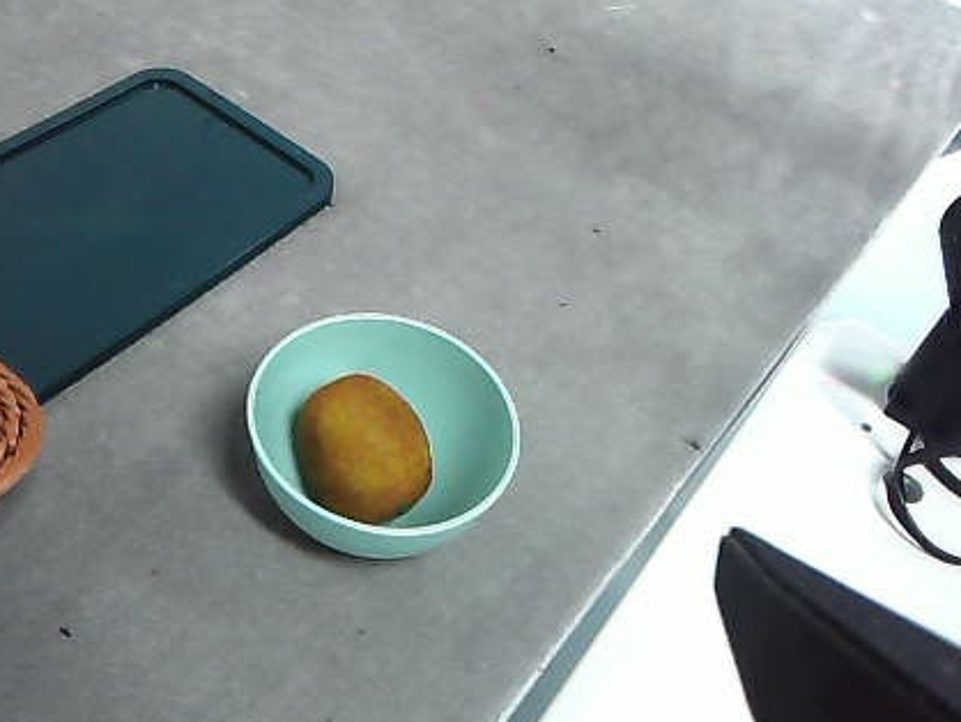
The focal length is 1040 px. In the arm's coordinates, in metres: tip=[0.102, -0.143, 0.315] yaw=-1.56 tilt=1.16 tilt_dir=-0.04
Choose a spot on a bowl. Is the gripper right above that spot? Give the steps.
Bowl: pixel (456, 495)
Going straight down, the gripper lands: below the picture
Error right in the picture ≈ 0.081 m
Error up in the picture ≈ 0.210 m
Picture right, in the arm's axes = (cos(yaw), sin(yaw)) = (cos(-1.56), sin(-1.56)) = (0.011, -1.000)
Picture up, in the arm's axes = (-sin(yaw), cos(yaw)) = (1.000, 0.011)
Move = error right × picture right + error up × picture up = 0.081 × (0.011, -1.000) + 0.210 × (1.000, 0.011) = (0.211, -0.079) m
New position = tip + move = (0.102, -0.143) + (0.211, -0.079) = (0.313, -0.222) m
Distance to move = √(0.211² + (-0.079)²) = 0.225 m
Lined up (within 0.02 m)? 0.225 ≥ 0.02, so no
